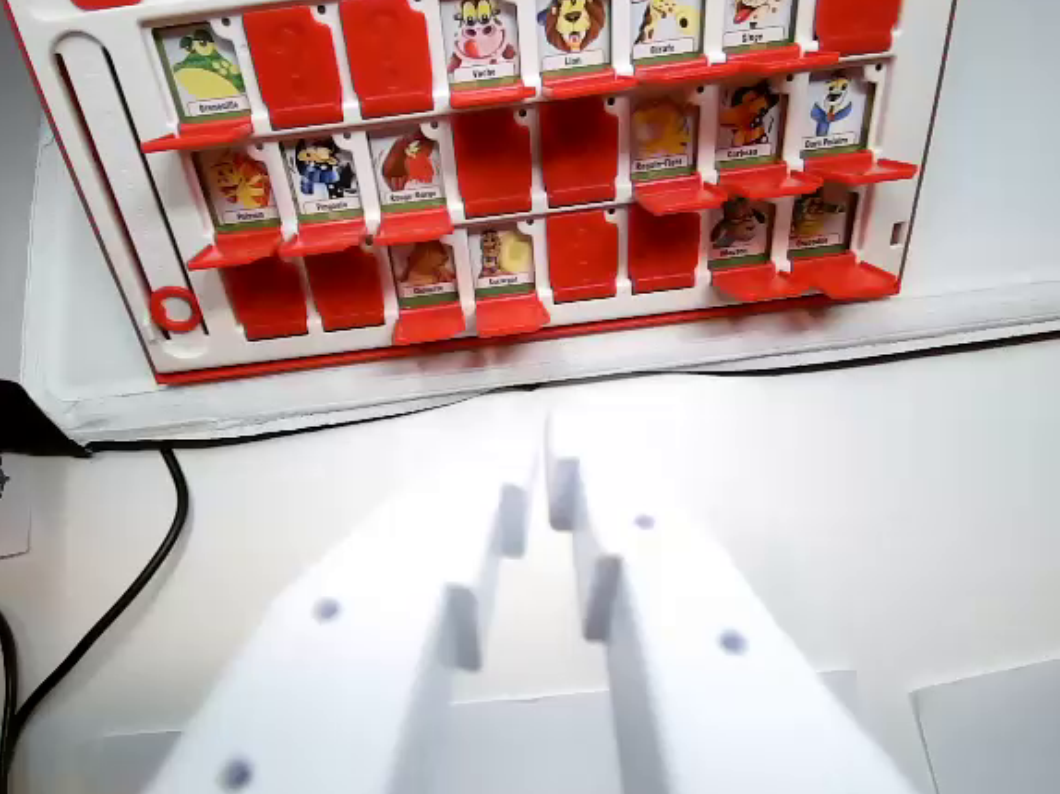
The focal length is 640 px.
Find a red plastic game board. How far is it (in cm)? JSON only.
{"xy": [488, 150], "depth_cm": 23.4}
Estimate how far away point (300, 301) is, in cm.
25.7
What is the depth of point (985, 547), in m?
0.254
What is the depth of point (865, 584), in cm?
25.2
